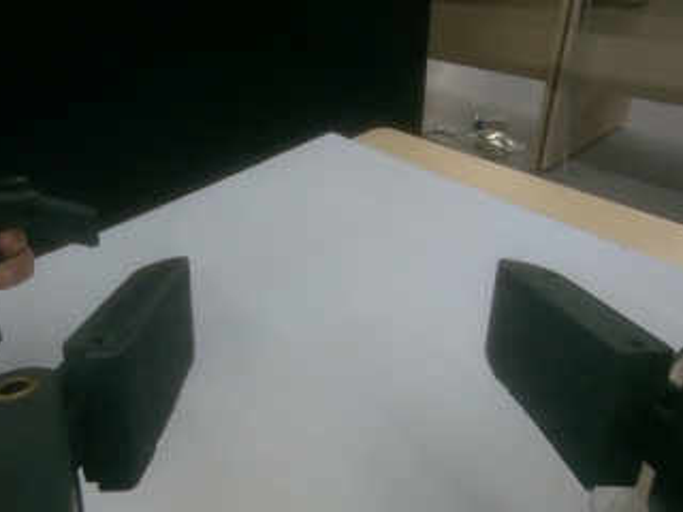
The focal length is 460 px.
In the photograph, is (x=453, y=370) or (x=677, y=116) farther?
(x=677, y=116)

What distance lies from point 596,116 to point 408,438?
6.696 feet

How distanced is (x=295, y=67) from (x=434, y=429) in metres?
0.785

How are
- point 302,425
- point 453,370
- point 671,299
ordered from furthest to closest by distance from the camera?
point 671,299 → point 453,370 → point 302,425

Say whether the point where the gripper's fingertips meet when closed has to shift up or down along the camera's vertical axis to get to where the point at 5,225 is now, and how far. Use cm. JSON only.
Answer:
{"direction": "up", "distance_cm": 2.7}

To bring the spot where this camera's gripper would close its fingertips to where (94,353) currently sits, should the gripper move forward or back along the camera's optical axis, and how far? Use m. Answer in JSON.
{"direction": "back", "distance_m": 0.051}

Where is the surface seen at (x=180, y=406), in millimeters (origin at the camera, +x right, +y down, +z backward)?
(-114, 107, -318)

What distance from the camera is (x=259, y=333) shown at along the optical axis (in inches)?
14.53

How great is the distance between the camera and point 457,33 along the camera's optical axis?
70.24 inches

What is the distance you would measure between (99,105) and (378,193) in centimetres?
45.5

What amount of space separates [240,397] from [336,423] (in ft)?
0.233

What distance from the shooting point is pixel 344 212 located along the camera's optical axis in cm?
49.8

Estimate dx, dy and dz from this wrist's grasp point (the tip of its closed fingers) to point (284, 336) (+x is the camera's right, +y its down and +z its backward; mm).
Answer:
(-43, 55, -252)

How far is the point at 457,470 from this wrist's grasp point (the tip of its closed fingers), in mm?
210

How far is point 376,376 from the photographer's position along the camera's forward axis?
329 millimetres

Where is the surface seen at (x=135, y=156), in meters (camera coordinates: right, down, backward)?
(-0.336, -0.162, -0.726)

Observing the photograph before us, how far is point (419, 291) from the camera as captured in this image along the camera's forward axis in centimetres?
39.5

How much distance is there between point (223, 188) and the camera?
56.3cm

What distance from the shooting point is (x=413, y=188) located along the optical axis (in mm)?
525

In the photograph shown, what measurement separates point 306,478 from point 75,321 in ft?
0.850

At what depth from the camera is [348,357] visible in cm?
34.4

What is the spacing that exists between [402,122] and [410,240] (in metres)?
1.007

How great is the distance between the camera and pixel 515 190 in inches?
20.99

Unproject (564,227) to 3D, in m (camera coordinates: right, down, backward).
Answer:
(0.204, -0.027, -0.447)

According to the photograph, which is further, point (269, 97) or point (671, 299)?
point (269, 97)

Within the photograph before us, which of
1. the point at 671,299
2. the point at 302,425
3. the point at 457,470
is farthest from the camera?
the point at 671,299

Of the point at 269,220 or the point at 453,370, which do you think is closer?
the point at 453,370
